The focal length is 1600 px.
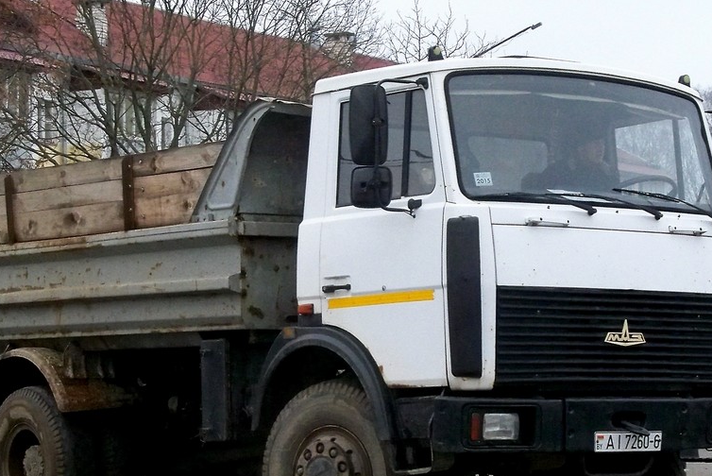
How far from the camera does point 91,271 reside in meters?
10.0

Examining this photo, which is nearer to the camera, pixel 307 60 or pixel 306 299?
pixel 306 299

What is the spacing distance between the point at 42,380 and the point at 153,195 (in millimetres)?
1886

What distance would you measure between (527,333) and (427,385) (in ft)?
1.81

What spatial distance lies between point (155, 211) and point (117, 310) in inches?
26.0

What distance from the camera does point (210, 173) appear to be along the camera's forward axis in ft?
30.6

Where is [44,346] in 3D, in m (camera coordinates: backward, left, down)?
(-10.68, 2.05, 0.71)

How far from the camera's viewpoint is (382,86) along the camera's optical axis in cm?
821

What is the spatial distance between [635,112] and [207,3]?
25486 millimetres

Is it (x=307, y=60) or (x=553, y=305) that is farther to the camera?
(x=307, y=60)

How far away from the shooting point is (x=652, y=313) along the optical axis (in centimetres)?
811

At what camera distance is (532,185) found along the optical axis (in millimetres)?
8077

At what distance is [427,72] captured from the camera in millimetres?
8243

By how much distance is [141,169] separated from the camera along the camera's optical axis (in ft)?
32.3

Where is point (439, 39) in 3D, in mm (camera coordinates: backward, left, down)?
(-34859, -1821, -4333)

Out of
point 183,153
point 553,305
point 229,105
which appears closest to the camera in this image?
point 553,305

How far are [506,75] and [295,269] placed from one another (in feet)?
5.37

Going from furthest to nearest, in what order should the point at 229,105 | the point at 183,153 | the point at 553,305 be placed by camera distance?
1. the point at 229,105
2. the point at 183,153
3. the point at 553,305

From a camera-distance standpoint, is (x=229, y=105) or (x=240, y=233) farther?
(x=229, y=105)

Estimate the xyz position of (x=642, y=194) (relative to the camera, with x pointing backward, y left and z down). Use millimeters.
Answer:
(-8410, -1513, -232)

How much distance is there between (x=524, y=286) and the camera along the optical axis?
25.4 feet

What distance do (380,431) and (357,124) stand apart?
4.98ft

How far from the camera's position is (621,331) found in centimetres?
800
